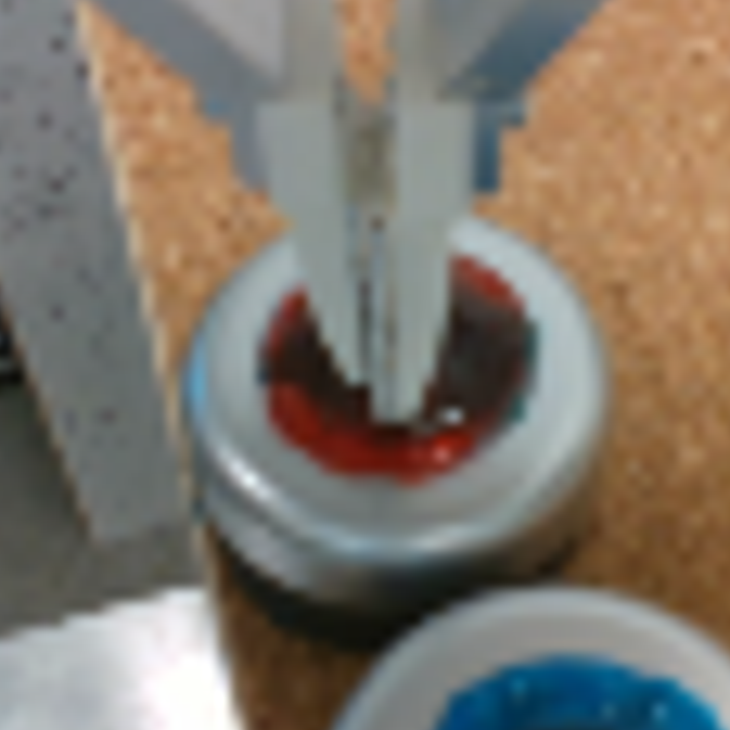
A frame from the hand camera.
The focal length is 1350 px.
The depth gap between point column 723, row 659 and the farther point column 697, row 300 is 3.2 inches.
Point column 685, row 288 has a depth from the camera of 10.5 inches.
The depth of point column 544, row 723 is 6.8 inches.
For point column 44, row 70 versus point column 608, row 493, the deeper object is point column 44, row 70.
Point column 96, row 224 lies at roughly 47.5 inches from the camera.
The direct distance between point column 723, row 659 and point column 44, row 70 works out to 38.6 inches.
